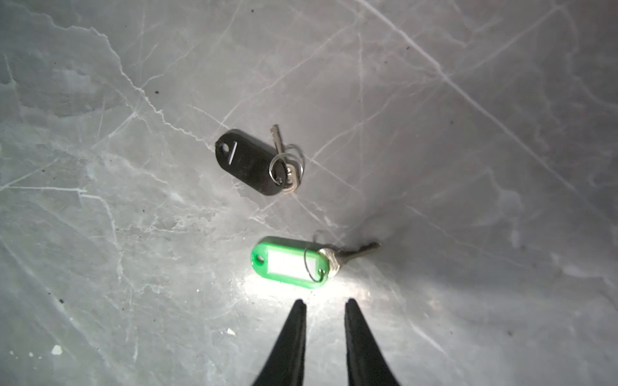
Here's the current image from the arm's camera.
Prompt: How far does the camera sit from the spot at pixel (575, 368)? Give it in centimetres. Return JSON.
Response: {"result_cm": 10.4}

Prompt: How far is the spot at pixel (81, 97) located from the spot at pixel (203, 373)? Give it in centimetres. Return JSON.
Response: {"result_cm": 20.1}

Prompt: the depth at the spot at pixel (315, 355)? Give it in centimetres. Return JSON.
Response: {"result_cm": 13.3}

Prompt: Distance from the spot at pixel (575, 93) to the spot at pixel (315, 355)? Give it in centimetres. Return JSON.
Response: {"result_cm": 18.2}

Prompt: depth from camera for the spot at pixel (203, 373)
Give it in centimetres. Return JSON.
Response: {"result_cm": 15.3}

